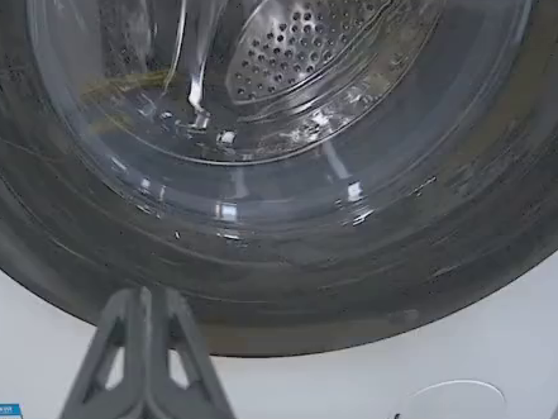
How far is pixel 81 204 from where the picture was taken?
430mm

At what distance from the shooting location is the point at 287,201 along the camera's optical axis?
501 mm

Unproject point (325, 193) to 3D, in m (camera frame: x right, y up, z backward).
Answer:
(0.034, 0.012, -0.502)

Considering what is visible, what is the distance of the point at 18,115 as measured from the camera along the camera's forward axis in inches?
15.41

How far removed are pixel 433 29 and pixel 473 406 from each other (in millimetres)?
372

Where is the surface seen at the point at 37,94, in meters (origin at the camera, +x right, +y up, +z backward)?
(-0.162, 0.078, -0.401)

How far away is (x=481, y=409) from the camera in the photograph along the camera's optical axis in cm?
63.9

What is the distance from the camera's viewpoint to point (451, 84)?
476 mm

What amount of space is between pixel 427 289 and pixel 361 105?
0.145 metres

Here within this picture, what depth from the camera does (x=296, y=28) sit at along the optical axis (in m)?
0.450

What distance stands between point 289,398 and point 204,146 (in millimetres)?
263

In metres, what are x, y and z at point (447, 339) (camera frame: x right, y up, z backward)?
(0.146, -0.117, -0.575)

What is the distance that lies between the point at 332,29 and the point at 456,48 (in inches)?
3.38

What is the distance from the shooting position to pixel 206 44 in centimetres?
44.5

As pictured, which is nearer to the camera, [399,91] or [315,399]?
[399,91]

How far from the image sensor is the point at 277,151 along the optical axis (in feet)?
1.614

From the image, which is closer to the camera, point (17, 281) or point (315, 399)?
point (17, 281)

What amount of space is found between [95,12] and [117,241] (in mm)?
159

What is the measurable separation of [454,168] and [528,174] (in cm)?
4.6

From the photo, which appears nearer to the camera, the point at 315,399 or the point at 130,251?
the point at 130,251

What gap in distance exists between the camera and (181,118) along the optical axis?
46.6cm
